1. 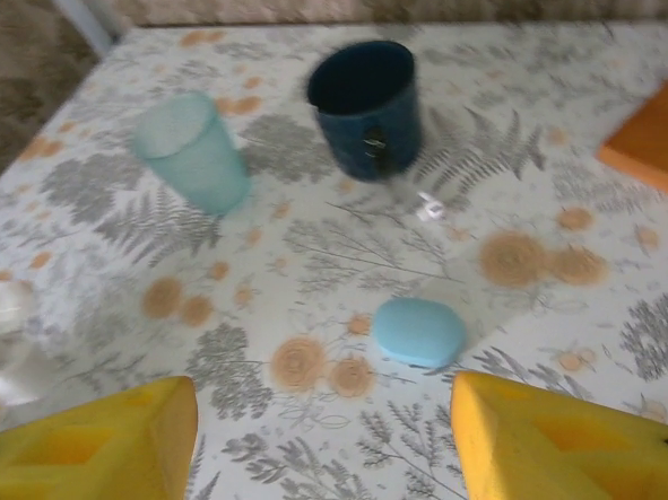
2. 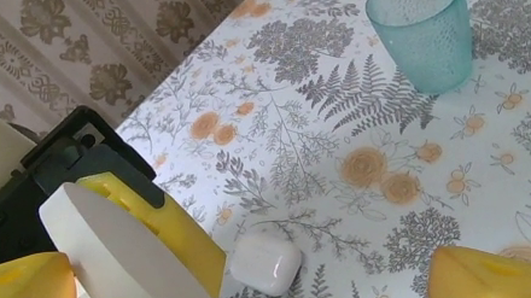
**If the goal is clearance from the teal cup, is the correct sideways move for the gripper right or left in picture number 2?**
left

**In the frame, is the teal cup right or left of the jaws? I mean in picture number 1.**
left

